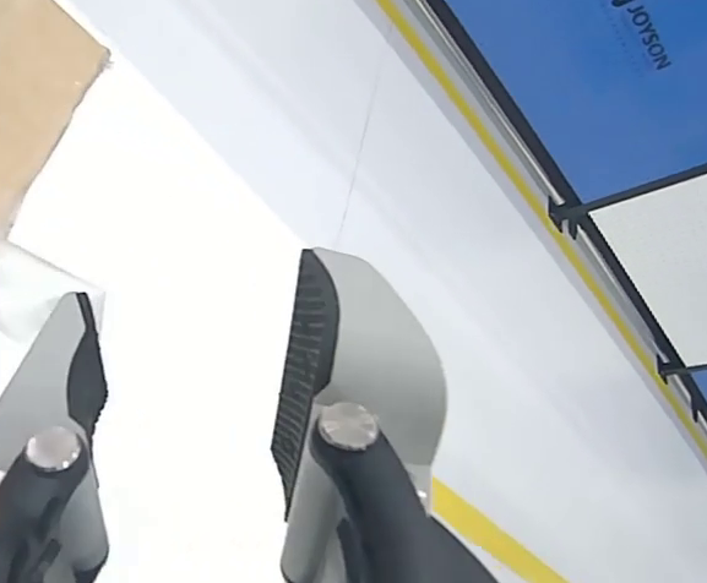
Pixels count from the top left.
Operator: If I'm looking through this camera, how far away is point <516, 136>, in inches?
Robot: 112.0 inches
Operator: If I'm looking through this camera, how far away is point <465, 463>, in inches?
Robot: 73.4 inches
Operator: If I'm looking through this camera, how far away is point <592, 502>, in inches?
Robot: 98.8 inches
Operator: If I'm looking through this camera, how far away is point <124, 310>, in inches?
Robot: 14.4 inches
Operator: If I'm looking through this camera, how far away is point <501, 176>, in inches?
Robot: 103.4 inches
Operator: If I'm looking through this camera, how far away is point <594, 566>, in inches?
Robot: 94.4 inches
